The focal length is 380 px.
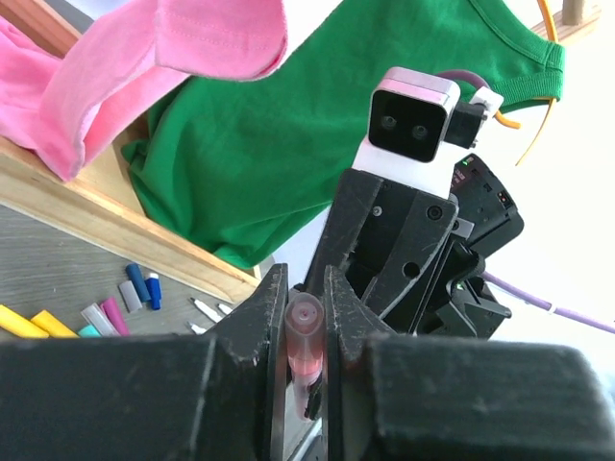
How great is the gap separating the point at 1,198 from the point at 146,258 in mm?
144

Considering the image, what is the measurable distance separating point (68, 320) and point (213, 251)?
0.21 m

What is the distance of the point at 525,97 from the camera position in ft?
1.15

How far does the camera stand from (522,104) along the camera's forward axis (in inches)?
14.08

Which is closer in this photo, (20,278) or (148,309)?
(20,278)

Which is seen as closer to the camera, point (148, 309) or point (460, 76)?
point (460, 76)

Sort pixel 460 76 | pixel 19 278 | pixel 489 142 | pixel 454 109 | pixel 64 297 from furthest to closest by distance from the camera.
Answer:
pixel 489 142 > pixel 64 297 > pixel 19 278 > pixel 460 76 > pixel 454 109

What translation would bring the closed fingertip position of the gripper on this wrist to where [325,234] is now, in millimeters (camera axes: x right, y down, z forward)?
(11, -16, 49)

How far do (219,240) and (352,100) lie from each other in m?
0.24

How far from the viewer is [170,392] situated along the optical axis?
0.03 meters

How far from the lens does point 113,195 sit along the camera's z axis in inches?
16.76

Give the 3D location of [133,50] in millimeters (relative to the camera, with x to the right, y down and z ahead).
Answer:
(-103, -107, 219)

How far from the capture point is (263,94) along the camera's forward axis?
43.7cm

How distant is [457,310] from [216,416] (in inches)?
10.88

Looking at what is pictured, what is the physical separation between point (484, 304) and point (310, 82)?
0.966 ft

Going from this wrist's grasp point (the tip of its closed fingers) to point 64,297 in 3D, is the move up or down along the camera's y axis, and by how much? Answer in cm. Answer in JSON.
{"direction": "down", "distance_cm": 3.8}

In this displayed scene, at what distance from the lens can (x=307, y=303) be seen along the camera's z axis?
117mm

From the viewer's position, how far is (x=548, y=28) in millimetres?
354

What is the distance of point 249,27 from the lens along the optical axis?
0.16 m

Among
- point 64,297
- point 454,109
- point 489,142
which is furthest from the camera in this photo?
point 489,142

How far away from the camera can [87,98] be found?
0.24 meters

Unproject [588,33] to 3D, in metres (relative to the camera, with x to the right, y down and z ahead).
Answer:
(0.332, -0.236, 0.441)

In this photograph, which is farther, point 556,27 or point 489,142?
point 489,142

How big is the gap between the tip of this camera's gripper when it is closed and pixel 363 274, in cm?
6.4

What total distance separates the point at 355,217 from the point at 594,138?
2.172 ft

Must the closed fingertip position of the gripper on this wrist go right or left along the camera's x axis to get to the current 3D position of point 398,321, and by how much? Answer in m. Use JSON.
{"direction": "right", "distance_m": 0.052}

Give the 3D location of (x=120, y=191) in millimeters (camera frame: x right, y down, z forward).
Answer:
(-219, -48, 438)
